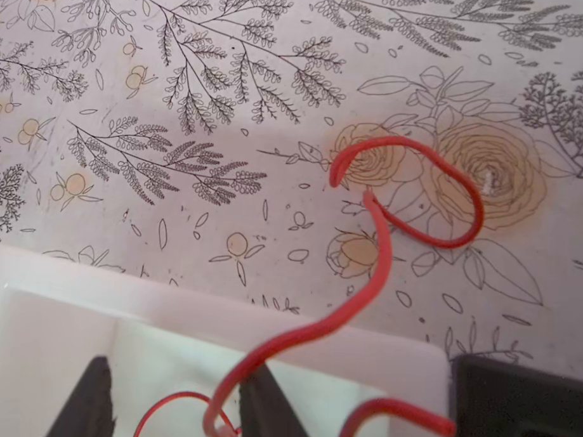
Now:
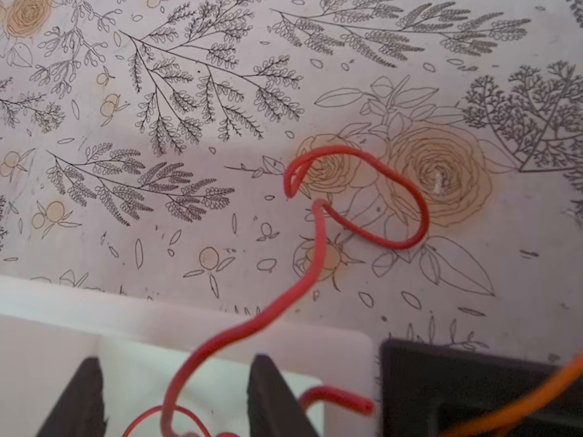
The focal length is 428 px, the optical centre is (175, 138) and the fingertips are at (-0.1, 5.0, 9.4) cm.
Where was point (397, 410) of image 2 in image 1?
[475, 433]
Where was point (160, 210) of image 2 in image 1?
[186, 190]
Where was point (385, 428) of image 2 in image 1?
out of view
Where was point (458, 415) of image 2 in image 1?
out of view
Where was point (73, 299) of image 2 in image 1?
[100, 281]
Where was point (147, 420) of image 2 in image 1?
[167, 406]
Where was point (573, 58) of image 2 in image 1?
out of view
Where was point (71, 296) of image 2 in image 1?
[97, 278]
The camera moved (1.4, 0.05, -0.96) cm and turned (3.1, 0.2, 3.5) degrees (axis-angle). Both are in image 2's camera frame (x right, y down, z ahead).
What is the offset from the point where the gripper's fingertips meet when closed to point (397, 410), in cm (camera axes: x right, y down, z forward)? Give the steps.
In image 1: (475, 433)
Lens distortion: small
Without the rotation = (475, 433) rotated by (-3.1, -0.2, -3.5) degrees = (503, 448)
Parallax in x = 503 - 397 = 106 px
Pixels from centre = 503 - 175 = 328 px
Depth = (focal length · move right - pixels from centre · move ahead) / parallax = (428 · 1.4 - 328 · (-0.96)) / 106 = (599.2 - (-314.88)) / 106 = 914.08 / 106 = 8.6 cm
Right of the camera ≈ 4.5 cm
Down from the camera ≈ 5.2 cm
Offset = (right, down, depth) - fingertips = (4.5, 5.2, 8.6) - (-0.1, 5.0, 9.4) = (4.6, 0.2, -0.8) cm
Between the fingers? maybe
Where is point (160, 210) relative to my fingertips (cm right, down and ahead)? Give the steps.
In image 1: (186, 190)
Lens distortion: small
Without the rotation = (186, 190) rotated by (-3.1, -0.2, -3.5) degrees = (188, 213)
Parallax in x = 188 - 160 = 28 px
Pixels from centre = 188 - 175 = 13 px
Depth = (focal length · move right - pixels from centre · move ahead) / parallax = (428 · 1.4 - 13 · (-0.96)) / 28 = (599.2 - (-12.48)) / 28 = 611.68 / 28 = 21.8 cm
Right of the camera ≈ -0.8 cm
Down from the camera ≈ 3.4 cm
Offset = (right, down, depth) - fingertips = (-0.8, 3.4, 21.8) - (-0.1, 5.0, 9.4) = (-0.7, -1.6, 12.4) cm
Between the fingers? no
